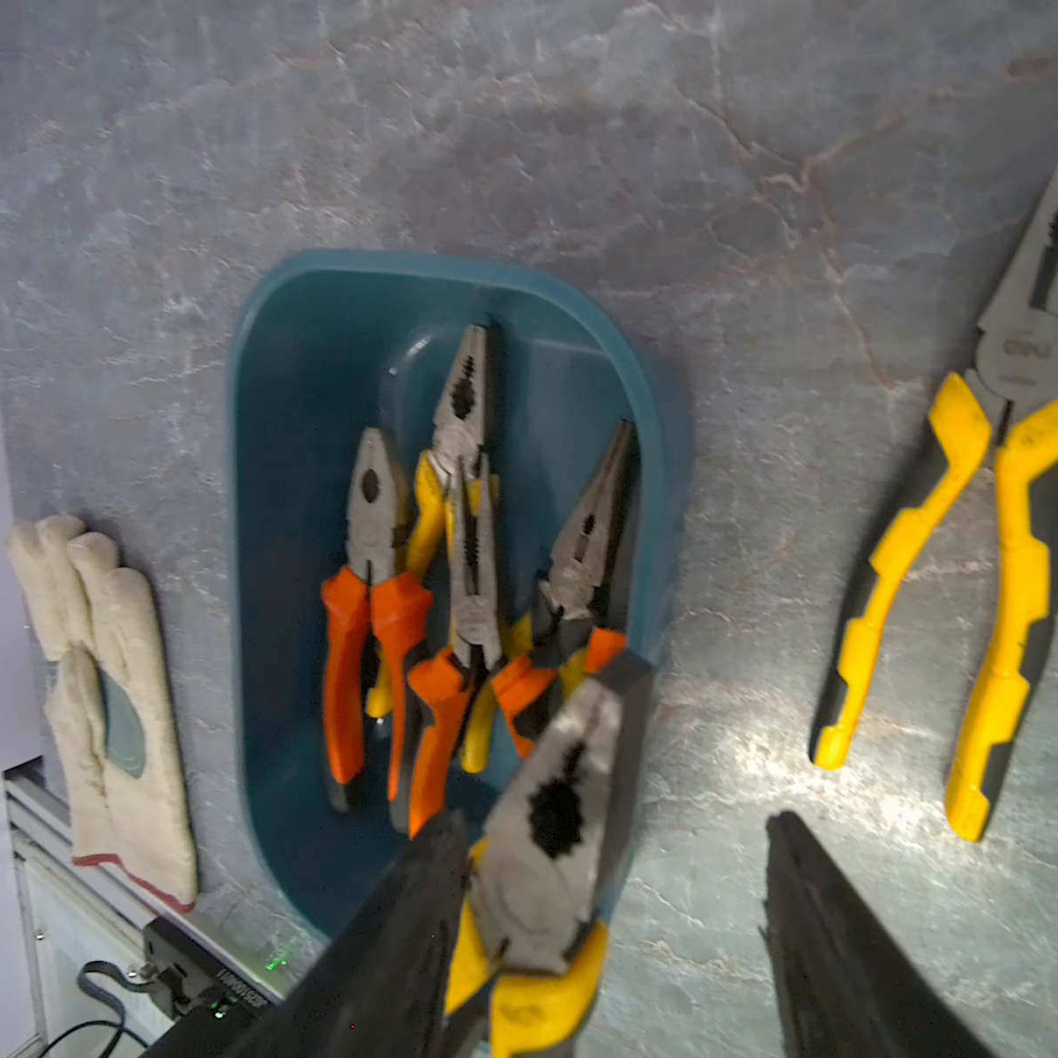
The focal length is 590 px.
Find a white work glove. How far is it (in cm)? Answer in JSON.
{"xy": [87, 597], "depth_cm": 38.9}
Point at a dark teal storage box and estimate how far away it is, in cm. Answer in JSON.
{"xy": [352, 321], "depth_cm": 21.9}
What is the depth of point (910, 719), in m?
0.193
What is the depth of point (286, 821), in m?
0.259
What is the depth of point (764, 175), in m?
0.185
